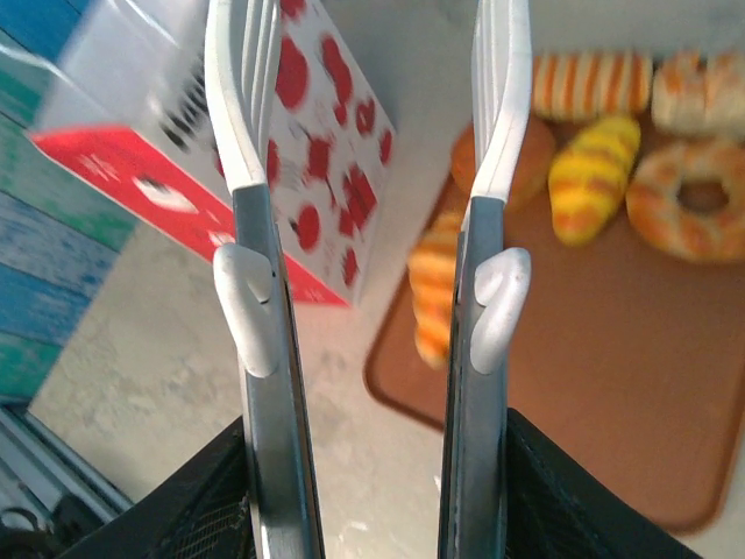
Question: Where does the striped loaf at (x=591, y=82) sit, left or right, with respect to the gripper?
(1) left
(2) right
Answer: (2)

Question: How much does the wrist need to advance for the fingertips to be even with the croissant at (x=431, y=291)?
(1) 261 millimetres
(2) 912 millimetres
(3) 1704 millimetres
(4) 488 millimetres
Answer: (1)

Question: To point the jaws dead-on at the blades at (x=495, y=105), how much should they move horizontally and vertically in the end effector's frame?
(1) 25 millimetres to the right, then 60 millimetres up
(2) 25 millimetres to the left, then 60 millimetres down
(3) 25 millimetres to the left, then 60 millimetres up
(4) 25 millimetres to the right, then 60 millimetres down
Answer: (1)

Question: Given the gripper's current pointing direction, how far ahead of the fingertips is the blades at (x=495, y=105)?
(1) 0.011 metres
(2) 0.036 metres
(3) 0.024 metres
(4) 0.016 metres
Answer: (2)

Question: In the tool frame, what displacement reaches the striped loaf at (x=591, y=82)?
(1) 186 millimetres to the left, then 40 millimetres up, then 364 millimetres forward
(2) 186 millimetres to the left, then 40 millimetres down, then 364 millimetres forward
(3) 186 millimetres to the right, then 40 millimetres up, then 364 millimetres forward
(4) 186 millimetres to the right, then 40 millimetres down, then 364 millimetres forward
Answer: (3)

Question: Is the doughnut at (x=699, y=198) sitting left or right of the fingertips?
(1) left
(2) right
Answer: (2)

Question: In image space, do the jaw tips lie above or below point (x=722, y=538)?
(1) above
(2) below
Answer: (1)

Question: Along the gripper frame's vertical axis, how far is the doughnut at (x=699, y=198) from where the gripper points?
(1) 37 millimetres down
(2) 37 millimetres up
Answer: (1)

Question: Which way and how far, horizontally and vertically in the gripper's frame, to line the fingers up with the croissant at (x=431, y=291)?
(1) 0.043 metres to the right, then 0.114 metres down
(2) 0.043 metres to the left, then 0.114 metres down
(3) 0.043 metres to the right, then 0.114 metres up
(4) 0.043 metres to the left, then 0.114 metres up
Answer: (1)

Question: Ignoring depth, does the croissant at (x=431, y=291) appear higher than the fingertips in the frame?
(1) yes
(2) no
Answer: (1)

